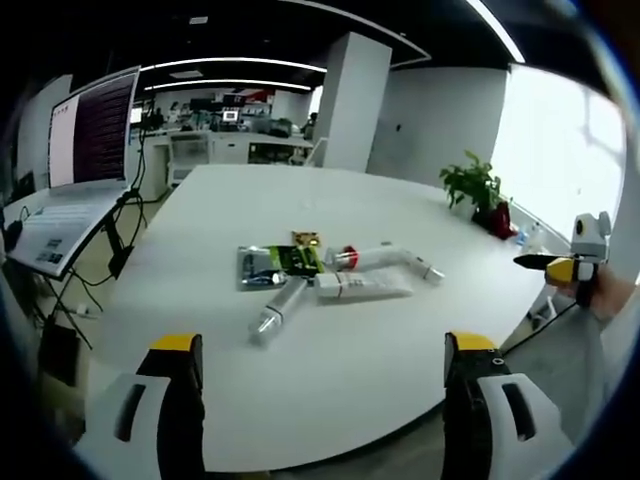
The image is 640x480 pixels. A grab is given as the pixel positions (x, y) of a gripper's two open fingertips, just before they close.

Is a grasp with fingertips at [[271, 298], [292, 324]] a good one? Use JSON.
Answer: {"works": true}

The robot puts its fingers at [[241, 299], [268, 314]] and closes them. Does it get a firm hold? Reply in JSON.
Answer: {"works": false, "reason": "finger_hits_object"}

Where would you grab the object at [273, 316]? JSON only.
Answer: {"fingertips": [[264, 302], [299, 319]]}

